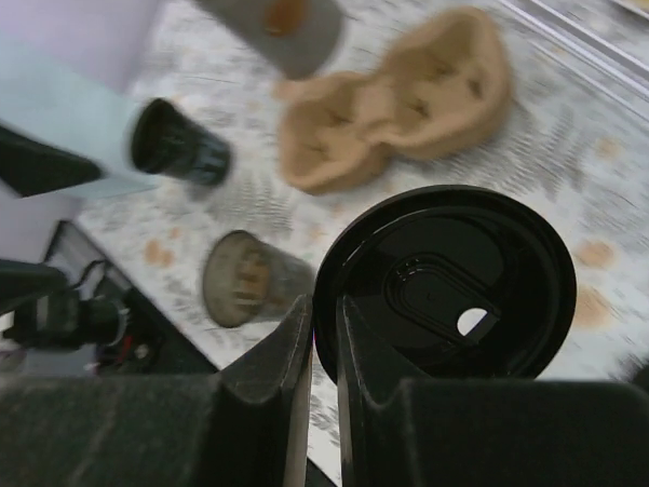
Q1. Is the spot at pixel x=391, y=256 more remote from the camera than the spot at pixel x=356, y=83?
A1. no

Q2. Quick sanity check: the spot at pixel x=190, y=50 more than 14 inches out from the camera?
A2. yes

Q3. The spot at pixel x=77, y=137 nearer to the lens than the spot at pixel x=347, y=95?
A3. no

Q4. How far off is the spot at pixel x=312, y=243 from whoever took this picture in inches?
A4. 17.9

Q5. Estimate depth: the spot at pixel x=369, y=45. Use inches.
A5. 18.2

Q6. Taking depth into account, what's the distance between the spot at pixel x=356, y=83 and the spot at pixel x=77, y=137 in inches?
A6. 15.4

